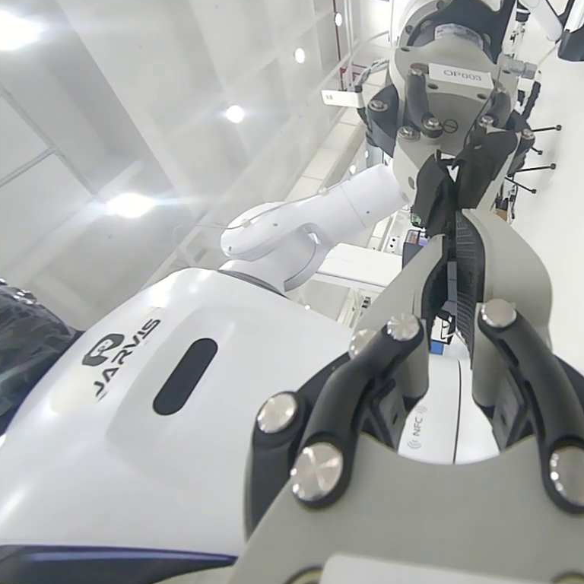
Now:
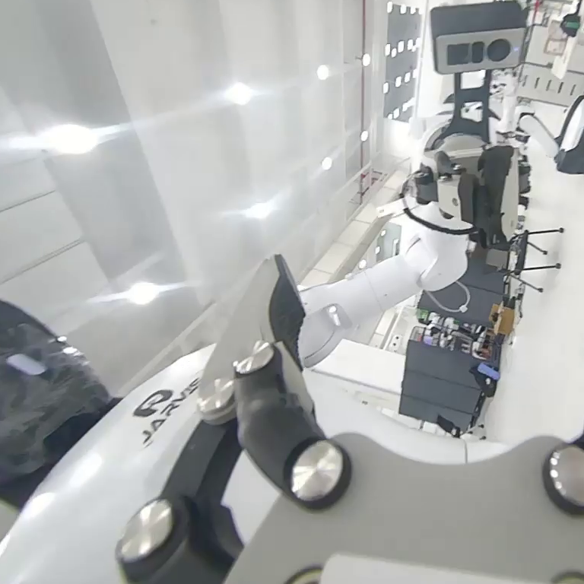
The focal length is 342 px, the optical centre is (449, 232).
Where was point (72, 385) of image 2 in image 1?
[17, 327]
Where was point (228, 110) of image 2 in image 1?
out of view
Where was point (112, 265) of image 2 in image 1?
[90, 176]
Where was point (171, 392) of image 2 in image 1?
[122, 337]
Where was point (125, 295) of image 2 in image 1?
[113, 209]
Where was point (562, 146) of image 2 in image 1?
[566, 25]
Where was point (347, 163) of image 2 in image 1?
[323, 55]
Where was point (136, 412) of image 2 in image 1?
[85, 360]
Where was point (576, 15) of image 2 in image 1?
out of view
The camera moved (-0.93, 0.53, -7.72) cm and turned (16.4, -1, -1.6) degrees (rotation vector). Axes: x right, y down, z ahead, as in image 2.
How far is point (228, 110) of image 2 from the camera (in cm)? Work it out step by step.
Same point in image 1: out of view, so can't triangulate
Depth by eye: about 488.3 cm
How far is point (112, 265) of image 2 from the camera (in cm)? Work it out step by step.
Same point in image 1: (90, 176)
Lens distortion: small
With the camera's turn undone = (90, 176) rotated by (-16.4, 1, 1.6) degrees = (106, 265)
Shift in x = 106 - 112 = -6 px, too small to triangulate
Depth by eye: about 398.6 cm
